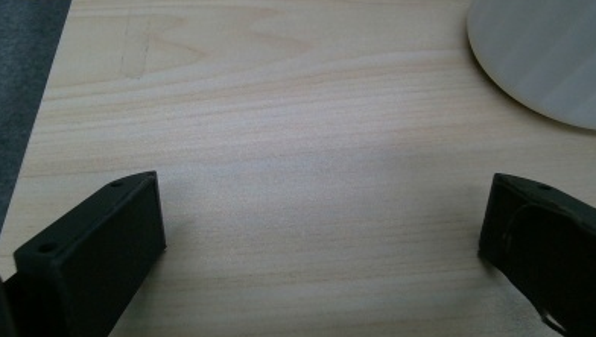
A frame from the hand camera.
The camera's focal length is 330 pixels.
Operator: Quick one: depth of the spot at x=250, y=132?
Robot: I'd say 11.5cm.
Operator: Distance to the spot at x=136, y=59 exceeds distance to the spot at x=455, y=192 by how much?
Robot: About 2.4cm.
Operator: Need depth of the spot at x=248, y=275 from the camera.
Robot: About 9.4cm from the camera.
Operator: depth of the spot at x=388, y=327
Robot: Looks like 8.9cm.
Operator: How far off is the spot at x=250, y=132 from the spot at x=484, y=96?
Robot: The distance is about 8.8cm.
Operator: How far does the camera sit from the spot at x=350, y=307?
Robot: Looks like 9.1cm.
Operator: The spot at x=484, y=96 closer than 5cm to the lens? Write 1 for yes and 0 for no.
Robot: 0
